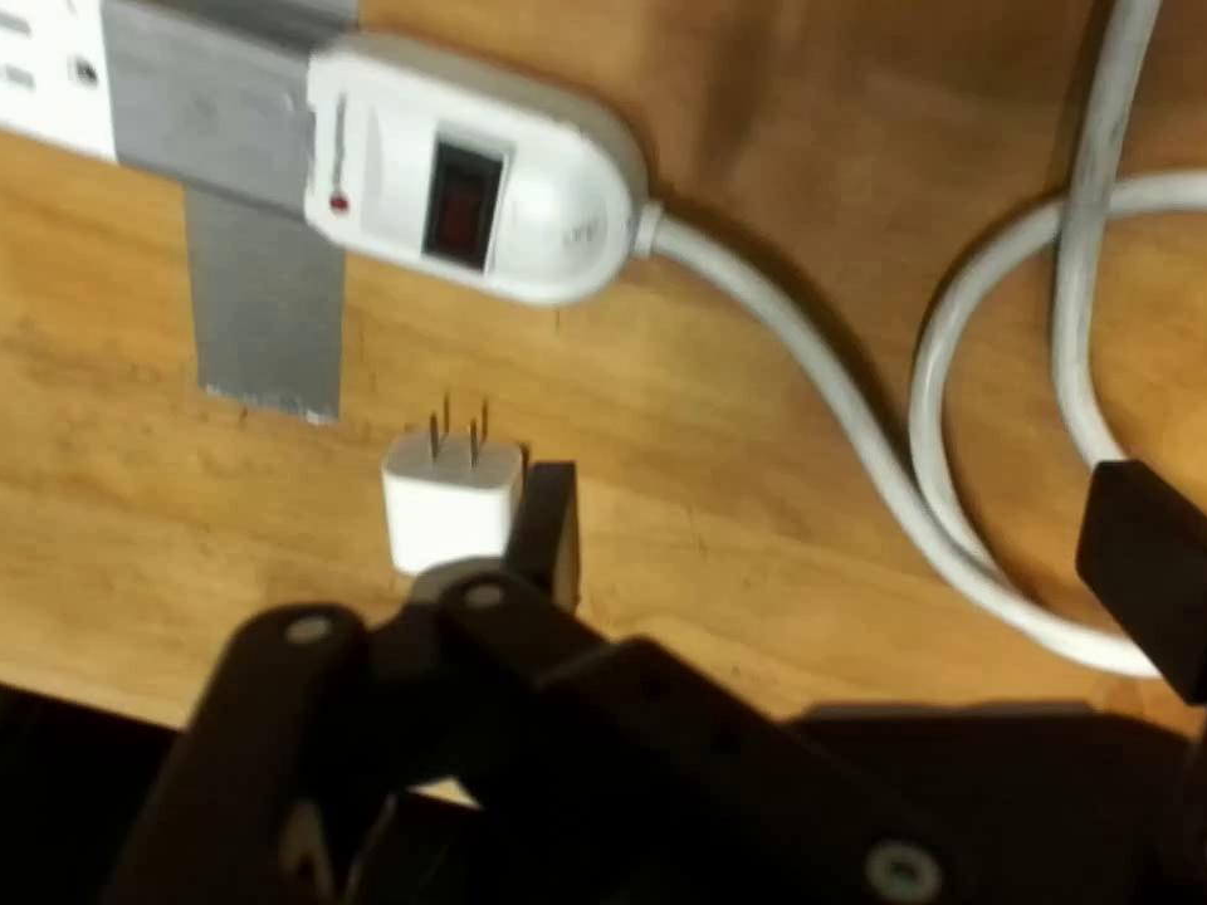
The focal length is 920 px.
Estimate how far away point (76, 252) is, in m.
0.282
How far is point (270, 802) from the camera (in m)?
0.078
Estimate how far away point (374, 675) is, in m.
0.104
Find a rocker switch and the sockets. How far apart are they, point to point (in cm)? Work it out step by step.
Rocker switch: at (463, 208), depth ≈ 22.6 cm
Sockets: at (15, 77), depth ≈ 22.4 cm
Gap in the image plane ≈ 11.2 cm
Depth gap = 22.6 - 22.4 = 0.2 cm
Total distance = √(gap in the image plane² + depth gap²) = √(11.2² + 0.2²) = 11.2 cm
